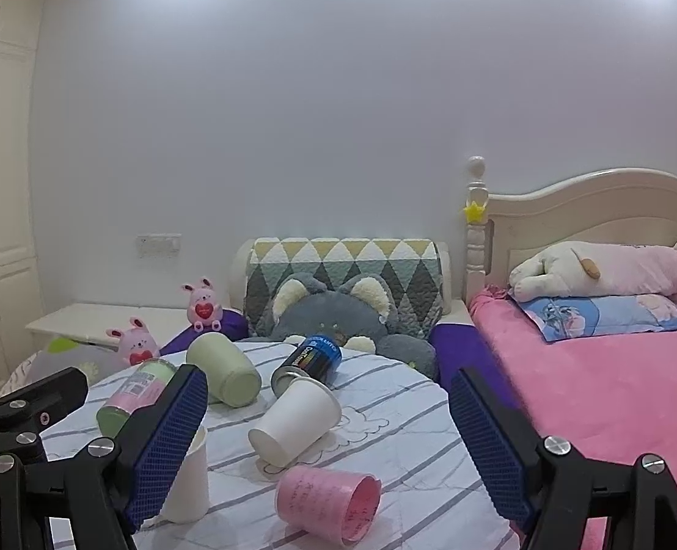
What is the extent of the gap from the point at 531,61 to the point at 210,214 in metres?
1.37

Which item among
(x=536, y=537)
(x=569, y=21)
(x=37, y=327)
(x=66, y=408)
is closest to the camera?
(x=536, y=537)

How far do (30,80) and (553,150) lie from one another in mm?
2554

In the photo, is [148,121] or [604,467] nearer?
[604,467]

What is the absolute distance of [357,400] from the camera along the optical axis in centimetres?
46.9

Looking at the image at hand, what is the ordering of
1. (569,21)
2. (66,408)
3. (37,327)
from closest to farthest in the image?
(66,408)
(569,21)
(37,327)

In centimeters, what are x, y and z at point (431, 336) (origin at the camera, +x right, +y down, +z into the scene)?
(27.2, 17.8, 106.9)

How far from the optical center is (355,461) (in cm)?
35.3

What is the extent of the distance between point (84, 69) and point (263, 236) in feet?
4.15

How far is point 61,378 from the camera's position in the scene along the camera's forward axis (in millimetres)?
120

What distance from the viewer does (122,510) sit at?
6.0cm

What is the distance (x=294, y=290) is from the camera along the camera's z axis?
113.7 centimetres

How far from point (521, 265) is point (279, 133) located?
3.186 ft

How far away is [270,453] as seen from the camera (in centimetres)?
33.8

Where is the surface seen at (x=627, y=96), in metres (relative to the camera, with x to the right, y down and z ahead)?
(1.168, -0.711, 1.048)

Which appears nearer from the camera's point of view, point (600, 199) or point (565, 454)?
point (565, 454)

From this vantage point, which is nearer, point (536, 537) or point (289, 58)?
point (536, 537)

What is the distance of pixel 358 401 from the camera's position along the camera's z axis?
0.47 metres

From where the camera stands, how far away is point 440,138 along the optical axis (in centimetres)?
121.6

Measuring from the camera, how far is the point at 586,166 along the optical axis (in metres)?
1.16

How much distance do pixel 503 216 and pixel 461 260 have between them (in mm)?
220

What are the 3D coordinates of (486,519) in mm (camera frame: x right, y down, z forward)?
(129, 211, 257)

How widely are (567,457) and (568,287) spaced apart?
3.782 ft
